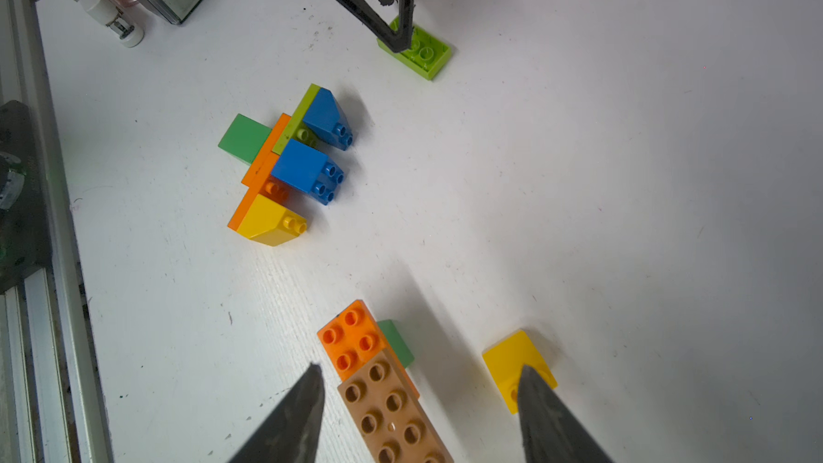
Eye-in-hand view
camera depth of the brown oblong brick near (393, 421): 6.4 inches.
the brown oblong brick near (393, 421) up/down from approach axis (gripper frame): 3.0 inches down.
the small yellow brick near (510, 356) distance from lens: 7.7 inches.
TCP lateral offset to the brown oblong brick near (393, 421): 0.4 inches to the left.
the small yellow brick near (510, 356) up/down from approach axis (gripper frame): 3.1 inches down.
